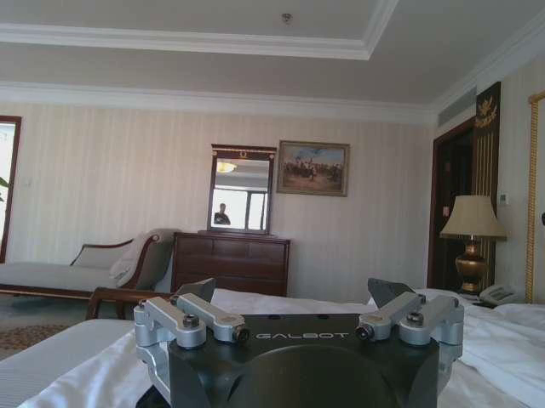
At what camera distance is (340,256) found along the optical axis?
12.371 feet

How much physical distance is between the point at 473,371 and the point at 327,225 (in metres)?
2.81

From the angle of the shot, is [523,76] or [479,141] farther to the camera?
[479,141]

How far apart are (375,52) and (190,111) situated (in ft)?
7.09

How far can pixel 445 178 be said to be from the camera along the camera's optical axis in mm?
3621

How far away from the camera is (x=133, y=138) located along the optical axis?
12.876 ft

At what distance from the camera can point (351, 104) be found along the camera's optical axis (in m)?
3.86

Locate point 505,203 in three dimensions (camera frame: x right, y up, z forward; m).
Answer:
(1.725, 0.034, 2.471)

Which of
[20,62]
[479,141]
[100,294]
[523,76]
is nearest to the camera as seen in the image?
[100,294]

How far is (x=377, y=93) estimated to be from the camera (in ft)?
11.74

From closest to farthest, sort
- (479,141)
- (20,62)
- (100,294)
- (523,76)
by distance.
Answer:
(100,294), (523,76), (479,141), (20,62)

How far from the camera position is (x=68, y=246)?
385.9 cm

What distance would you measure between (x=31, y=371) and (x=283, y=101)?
11.232ft

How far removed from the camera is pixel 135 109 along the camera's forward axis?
3.94m

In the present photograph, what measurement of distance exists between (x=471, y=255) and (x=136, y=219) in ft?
10.98

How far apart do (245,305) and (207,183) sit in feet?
8.34

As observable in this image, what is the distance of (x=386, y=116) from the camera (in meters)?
3.85

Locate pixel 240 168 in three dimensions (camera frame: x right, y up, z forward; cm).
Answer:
(-37.0, 44.9, 382.3)

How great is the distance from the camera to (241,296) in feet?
5.63

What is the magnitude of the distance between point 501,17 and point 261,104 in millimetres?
2359

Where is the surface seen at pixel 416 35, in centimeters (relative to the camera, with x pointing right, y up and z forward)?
(108.3, 130.5, 250.9)

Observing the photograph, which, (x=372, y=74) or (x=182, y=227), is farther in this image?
(x=182, y=227)
